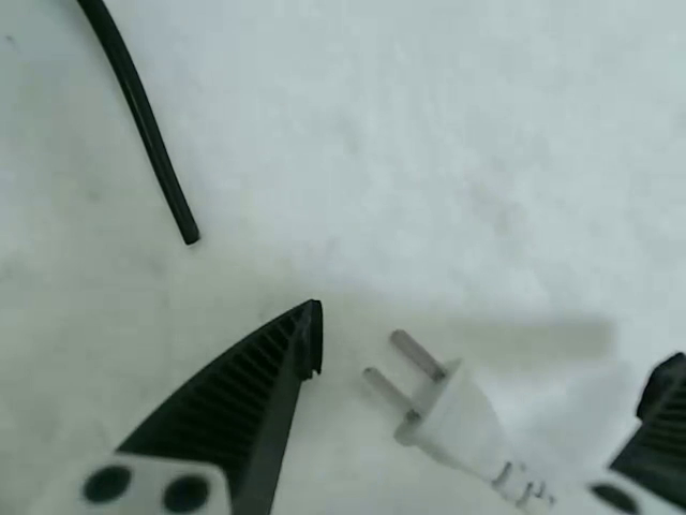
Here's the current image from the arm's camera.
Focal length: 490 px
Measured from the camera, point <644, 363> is 12.0 centimetres away.
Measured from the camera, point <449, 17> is 10.9 centimetres away.
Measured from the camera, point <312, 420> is 13.3 centimetres away.
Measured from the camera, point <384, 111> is 11.5 centimetres away.
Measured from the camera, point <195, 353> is 13.3 centimetres away.
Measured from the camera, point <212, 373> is 10.0 centimetres away.
